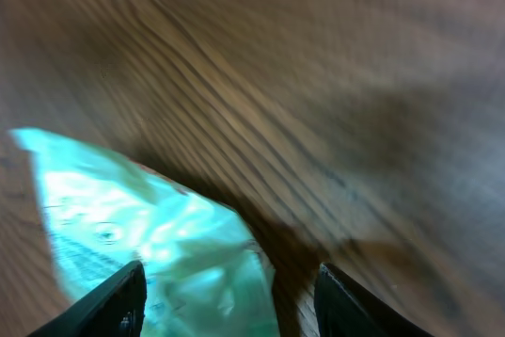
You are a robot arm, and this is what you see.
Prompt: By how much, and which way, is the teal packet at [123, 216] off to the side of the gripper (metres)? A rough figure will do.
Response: 0.04 metres left, approximately.

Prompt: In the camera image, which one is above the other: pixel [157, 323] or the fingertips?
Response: In the camera image, the fingertips are above pixel [157, 323].

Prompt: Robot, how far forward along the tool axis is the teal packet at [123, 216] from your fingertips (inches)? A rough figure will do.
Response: 1 inch forward.

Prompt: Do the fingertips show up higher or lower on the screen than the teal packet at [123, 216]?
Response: The fingertips are lower in the image.

